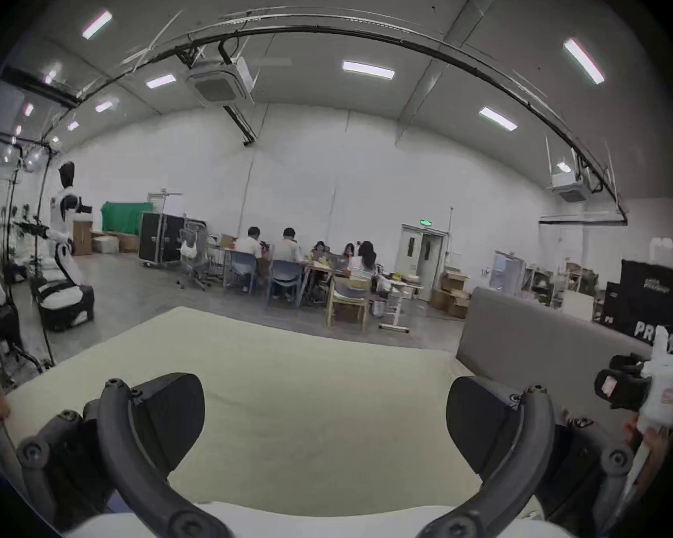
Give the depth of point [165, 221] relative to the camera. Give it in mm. 3889
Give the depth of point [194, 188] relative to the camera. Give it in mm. 5669
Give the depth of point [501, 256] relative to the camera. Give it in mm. 6393
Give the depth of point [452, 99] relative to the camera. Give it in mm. 3981
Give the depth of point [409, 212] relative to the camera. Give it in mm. 6077
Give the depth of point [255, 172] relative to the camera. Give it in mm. 5736
